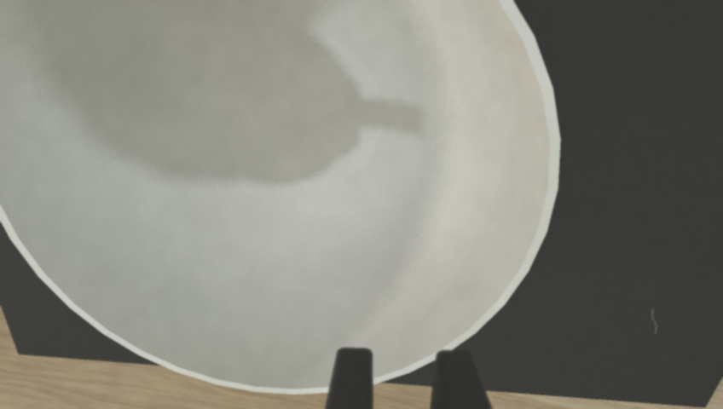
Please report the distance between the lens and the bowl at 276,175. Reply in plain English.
Maybe 24.4 cm.

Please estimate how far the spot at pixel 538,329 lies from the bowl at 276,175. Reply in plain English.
Approximately 16.6 cm.

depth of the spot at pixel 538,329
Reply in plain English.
28.8 cm, roughly.

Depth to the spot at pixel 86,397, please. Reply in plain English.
The camera is 65.3 cm from the spot at pixel 86,397.

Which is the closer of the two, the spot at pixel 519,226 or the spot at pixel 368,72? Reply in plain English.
The spot at pixel 519,226 is closer.

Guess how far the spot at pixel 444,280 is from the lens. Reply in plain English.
Depth: 21.2 cm.

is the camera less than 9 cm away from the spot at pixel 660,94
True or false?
false

